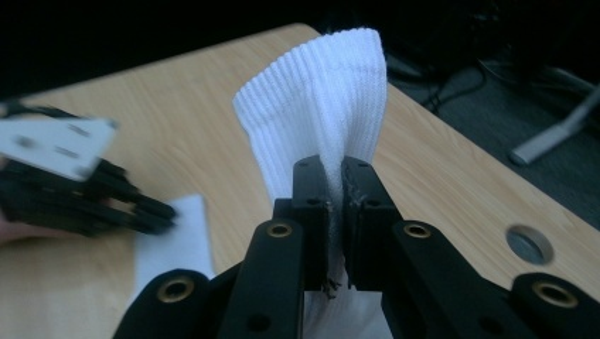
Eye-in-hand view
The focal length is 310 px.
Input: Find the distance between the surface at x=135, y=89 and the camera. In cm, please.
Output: 47.0 centimeters
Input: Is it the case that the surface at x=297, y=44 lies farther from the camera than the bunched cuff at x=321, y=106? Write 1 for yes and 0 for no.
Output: 1
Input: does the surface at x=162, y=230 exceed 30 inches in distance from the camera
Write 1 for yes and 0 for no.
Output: 0
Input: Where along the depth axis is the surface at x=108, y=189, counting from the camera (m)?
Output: 0.285 meters
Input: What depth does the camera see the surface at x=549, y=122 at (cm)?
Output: 146.2 centimeters
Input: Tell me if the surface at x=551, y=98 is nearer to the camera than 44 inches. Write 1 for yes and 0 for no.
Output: 0
